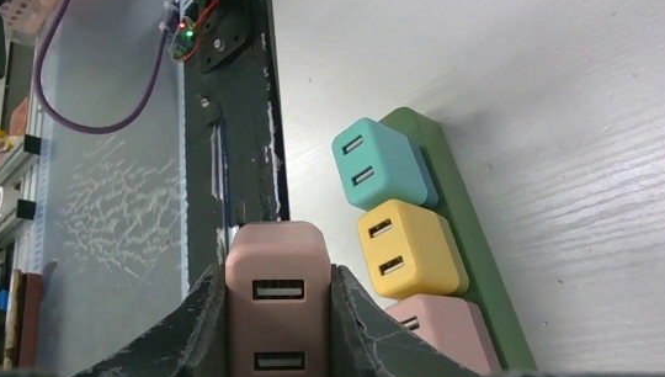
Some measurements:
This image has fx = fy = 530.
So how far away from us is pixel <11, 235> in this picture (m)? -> 0.787
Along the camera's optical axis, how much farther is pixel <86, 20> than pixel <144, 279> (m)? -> 0.262
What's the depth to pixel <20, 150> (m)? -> 0.775
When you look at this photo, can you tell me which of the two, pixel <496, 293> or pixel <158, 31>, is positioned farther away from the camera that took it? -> pixel <158, 31>
